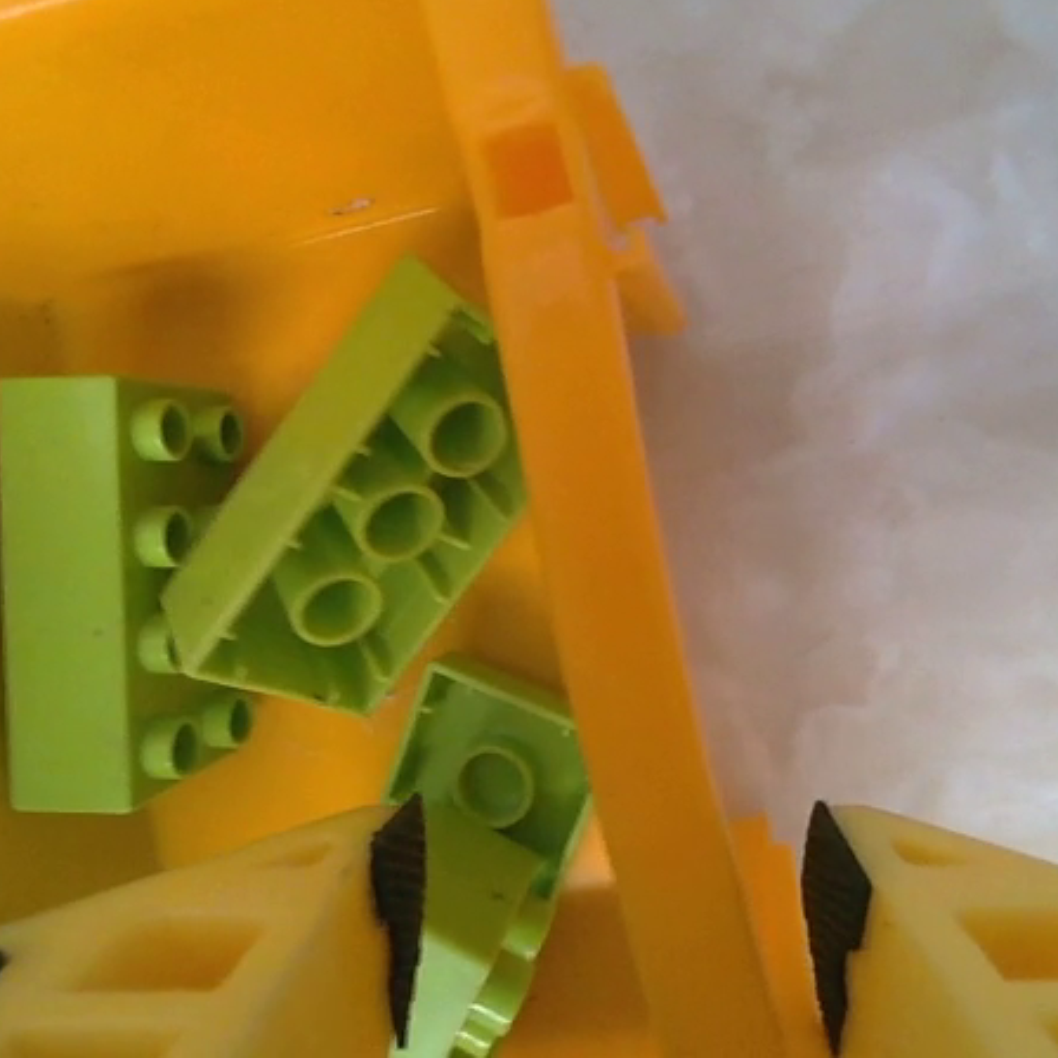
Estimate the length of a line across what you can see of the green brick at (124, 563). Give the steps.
Physical size ≈ 6.2 cm
Endpoints: (118, 378), (132, 807)
Size in the image = √((132 − 118)² + (807 − 378)²) = 429 px
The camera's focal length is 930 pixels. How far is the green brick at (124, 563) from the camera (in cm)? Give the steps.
Distance from the camera = focal length × physical size / size in the image = 930 × 6.2 / 429 = 13.4 cm
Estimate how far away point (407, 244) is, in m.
0.15
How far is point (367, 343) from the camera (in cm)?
12.2
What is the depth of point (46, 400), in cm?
13.1
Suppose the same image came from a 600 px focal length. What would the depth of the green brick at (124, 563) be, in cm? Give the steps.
Distance from the camera = focal length × physical size / size in the image = 600 × 6.2 / 429 = 8.7 cm
